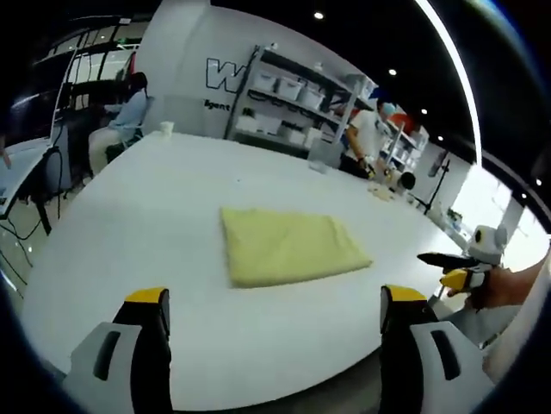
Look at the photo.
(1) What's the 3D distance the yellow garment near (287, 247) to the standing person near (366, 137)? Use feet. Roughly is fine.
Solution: 5 feet.
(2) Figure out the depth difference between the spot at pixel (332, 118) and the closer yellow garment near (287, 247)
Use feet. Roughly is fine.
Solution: 6 feet.
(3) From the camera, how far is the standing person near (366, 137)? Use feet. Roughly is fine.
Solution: 5 feet.
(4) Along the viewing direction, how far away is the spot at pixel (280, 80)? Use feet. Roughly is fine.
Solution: 6 feet.
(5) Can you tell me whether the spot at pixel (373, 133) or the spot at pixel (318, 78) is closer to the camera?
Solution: The spot at pixel (373, 133).
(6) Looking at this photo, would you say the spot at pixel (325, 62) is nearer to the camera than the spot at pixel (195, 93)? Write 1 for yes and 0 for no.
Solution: 0
